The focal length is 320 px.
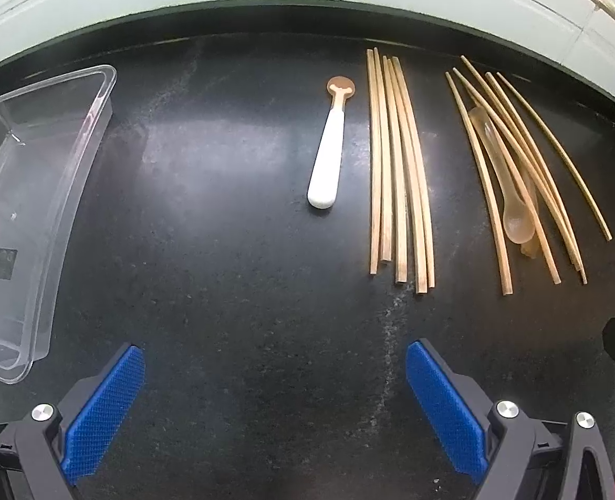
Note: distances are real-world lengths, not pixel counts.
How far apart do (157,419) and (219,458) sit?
0.048 m

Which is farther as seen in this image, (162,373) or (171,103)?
(171,103)

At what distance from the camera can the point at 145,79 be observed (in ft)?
0.879

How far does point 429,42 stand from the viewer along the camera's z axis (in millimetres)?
305

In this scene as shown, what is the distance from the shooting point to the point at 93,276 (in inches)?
7.88

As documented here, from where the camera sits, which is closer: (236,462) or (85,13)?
(236,462)

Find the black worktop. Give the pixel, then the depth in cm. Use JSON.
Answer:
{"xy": [228, 279], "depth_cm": 20.9}

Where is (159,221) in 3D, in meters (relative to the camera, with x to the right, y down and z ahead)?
(-0.107, -0.021, 0.218)

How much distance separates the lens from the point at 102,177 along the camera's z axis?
227mm

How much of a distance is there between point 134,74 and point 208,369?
0.989ft

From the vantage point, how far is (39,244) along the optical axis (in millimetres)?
200

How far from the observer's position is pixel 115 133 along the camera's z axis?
24.3 cm

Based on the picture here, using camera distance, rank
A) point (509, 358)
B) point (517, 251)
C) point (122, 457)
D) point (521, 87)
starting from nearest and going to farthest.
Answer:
point (122, 457)
point (509, 358)
point (517, 251)
point (521, 87)

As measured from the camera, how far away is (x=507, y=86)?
0.311 meters

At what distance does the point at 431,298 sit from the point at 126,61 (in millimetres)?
387

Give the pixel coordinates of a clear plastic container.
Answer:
(2, 227)

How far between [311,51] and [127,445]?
38.5 centimetres

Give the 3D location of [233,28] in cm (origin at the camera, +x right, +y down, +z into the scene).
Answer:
(-7.4, -24.6, 28.9)

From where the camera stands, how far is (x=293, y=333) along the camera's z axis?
202mm

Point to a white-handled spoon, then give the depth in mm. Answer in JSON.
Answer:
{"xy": [329, 148], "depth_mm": 235}
